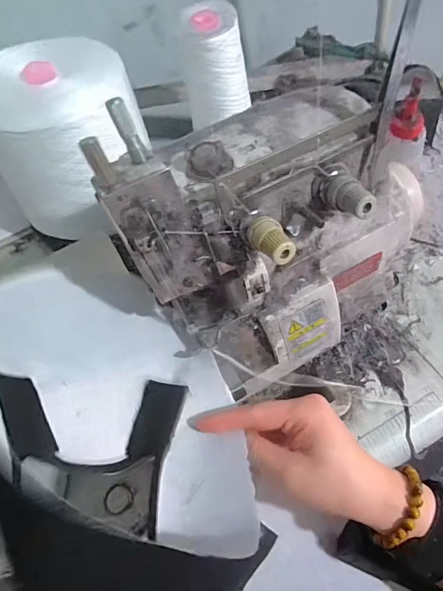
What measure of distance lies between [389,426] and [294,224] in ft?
0.739

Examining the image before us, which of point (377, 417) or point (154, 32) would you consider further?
point (154, 32)

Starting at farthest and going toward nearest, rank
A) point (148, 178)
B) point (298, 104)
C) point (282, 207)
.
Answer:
point (298, 104)
point (282, 207)
point (148, 178)

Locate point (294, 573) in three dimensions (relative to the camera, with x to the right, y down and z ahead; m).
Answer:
(0.059, 0.223, 0.317)

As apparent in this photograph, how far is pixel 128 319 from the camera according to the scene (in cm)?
35.8

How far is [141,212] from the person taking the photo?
0.276 m

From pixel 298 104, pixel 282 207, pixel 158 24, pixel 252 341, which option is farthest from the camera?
pixel 158 24

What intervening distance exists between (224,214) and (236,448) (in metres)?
0.161

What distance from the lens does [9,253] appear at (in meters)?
0.600

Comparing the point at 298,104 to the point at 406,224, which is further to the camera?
the point at 406,224

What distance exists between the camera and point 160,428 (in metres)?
0.310

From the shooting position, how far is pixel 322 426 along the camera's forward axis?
0.927 ft

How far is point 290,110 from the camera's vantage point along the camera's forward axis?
33.4 cm

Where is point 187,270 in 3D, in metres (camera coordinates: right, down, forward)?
(-0.022, -0.016, 0.310)

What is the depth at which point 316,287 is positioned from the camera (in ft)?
1.195

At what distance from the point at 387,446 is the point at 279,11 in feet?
2.448

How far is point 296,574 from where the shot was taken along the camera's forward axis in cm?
31.6

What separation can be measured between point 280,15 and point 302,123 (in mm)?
580

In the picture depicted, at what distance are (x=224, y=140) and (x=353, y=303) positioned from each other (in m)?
0.211

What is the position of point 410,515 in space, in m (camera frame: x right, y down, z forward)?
(0.126, 0.147, 0.258)

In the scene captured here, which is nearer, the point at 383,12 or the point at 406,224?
the point at 406,224

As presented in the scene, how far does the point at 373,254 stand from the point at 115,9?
1.699ft

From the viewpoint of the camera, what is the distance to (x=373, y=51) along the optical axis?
602 mm
